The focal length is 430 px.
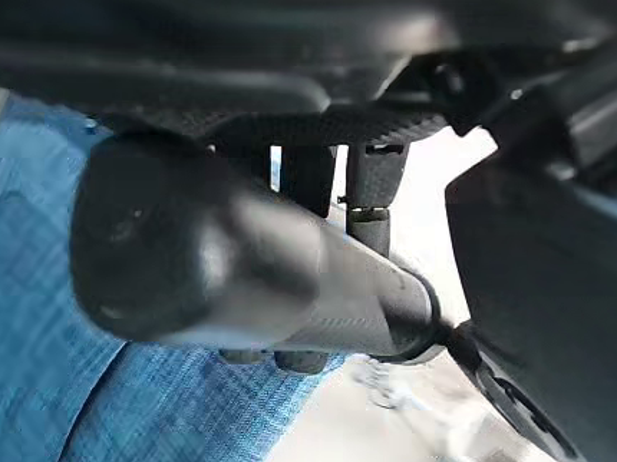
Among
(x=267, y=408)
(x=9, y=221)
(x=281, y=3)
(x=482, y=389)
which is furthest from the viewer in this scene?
(x=9, y=221)

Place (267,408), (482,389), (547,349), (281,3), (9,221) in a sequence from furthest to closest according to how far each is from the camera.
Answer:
1. (9,221)
2. (267,408)
3. (482,389)
4. (547,349)
5. (281,3)

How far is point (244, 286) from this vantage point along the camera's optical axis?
0.059m

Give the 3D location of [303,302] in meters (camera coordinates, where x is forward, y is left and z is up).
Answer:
(0.076, 0.001, -0.013)

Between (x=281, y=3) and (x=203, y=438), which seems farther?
(x=203, y=438)

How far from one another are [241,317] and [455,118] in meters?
0.044

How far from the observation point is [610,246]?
55 millimetres

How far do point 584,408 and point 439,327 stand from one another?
75mm

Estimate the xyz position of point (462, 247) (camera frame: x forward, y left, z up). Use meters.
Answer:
(0.078, -0.026, -0.003)

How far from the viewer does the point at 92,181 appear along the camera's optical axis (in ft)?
0.202

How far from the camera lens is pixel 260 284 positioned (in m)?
0.062

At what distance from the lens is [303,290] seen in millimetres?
74

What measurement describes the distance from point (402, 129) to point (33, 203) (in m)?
0.277

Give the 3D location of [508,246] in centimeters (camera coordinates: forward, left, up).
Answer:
(6.7, -2.9, -0.3)

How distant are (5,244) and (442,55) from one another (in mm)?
324

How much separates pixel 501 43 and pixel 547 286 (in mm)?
33

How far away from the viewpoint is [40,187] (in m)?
0.280

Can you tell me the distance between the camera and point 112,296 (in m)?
0.054

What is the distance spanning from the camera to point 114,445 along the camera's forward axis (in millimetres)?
215

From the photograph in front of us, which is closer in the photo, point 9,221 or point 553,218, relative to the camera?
point 553,218

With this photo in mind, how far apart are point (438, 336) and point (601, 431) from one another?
2.91 inches

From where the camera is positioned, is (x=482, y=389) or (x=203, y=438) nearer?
(x=482, y=389)

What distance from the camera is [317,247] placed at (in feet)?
0.254
